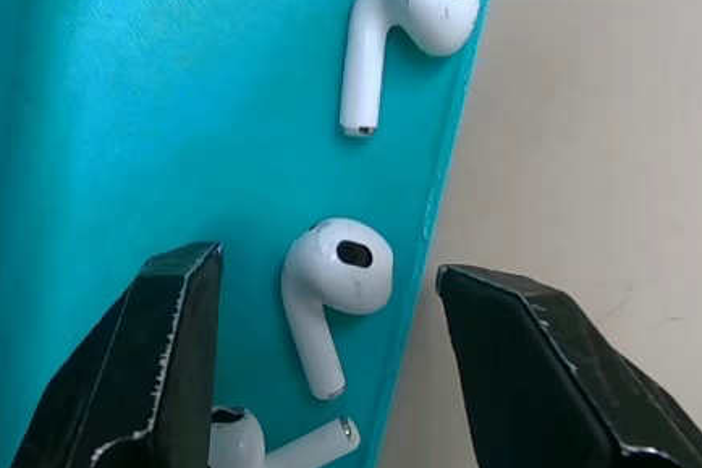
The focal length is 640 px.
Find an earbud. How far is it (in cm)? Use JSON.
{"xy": [337, 268], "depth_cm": 9.9}
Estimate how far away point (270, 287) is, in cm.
10.8
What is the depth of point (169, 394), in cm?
6.4
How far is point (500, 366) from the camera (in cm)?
8.3
